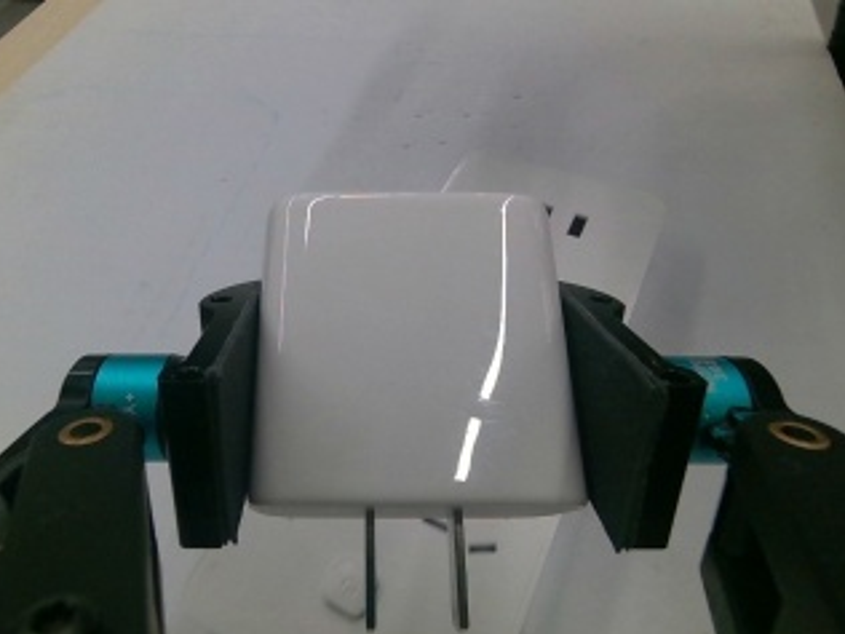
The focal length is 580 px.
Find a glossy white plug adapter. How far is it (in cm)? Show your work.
Pixel: (413, 424)
Endpoints: (260, 354), (565, 354)
Apparent size = 565 − 260 = 305 px
Real size ≈ 4.3 cm
Depth = focal length × real size / apparent size = 580 × 4.3 / 305 = 8.2 cm
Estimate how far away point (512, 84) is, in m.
0.33
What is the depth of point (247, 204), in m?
0.29
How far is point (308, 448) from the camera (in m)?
0.08
